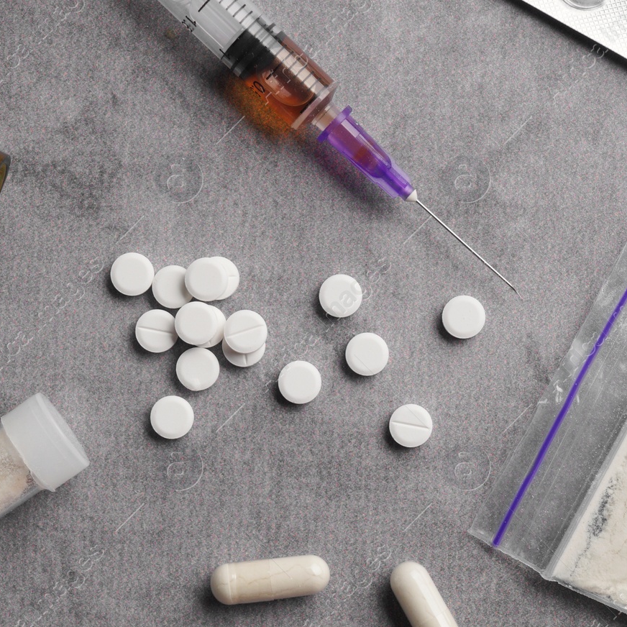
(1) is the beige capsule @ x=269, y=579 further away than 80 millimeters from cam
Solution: yes
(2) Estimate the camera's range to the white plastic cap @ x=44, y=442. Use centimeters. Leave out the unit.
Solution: 13.1
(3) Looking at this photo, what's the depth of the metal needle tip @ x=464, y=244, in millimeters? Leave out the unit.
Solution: 148
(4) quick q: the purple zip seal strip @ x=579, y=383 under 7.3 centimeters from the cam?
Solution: no
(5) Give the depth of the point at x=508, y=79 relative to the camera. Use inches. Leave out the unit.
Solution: 5.9
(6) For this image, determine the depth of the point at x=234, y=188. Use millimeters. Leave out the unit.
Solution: 147
